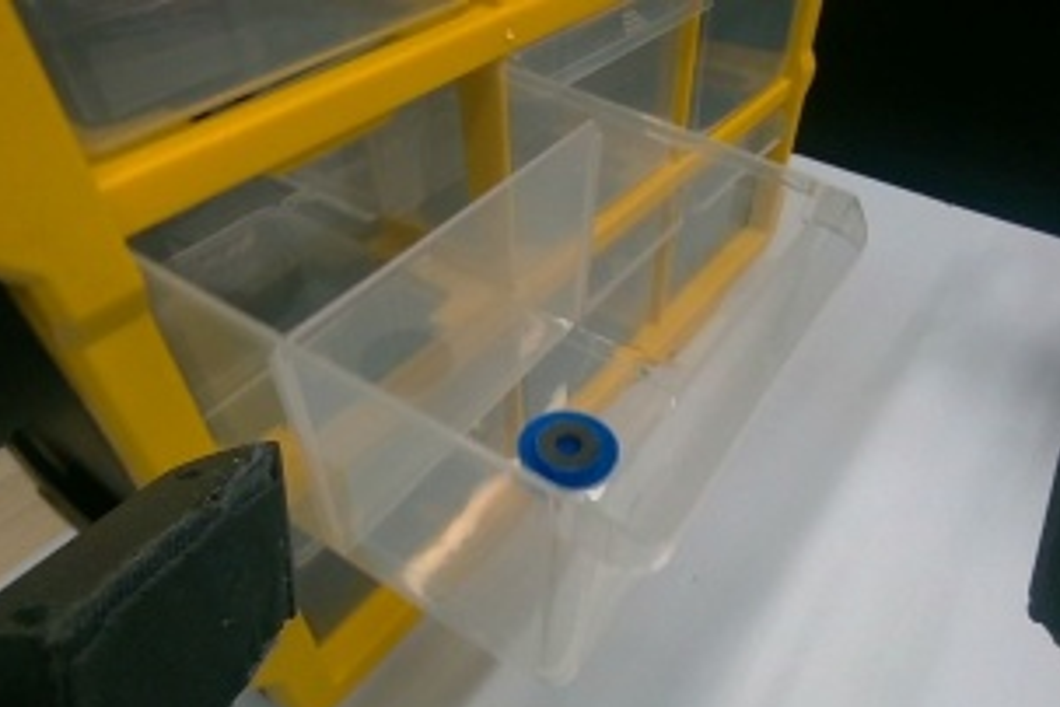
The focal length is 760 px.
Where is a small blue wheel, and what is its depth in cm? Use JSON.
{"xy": [564, 442], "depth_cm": 22.0}
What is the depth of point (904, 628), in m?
0.324
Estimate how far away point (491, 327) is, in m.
0.204
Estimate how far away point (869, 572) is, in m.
0.342
